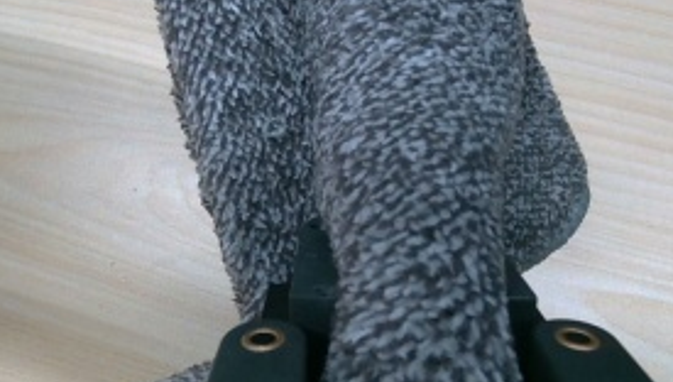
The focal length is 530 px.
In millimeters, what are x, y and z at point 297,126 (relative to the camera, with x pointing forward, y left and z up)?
(100, 7, 12)

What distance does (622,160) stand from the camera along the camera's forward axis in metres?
0.216

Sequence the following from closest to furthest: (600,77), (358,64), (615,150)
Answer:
1. (358,64)
2. (615,150)
3. (600,77)

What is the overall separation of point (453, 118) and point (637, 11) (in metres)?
0.236

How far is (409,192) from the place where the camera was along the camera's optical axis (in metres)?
0.076

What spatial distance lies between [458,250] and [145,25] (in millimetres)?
233

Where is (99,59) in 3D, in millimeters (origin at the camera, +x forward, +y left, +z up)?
(248, 109, 60)

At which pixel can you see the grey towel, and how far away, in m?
(400, 170), 0.078 m

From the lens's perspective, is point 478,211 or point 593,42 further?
point 593,42

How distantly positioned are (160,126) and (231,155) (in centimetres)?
14.0

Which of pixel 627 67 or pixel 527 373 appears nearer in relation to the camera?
pixel 527 373

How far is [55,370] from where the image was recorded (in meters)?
0.172

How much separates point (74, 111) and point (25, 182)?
38mm

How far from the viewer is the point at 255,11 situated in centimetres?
10.2

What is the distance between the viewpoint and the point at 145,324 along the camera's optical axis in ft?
0.591

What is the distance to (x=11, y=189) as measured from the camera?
0.210 metres

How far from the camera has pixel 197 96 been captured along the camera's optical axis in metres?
0.102

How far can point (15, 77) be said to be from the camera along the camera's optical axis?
0.242 m
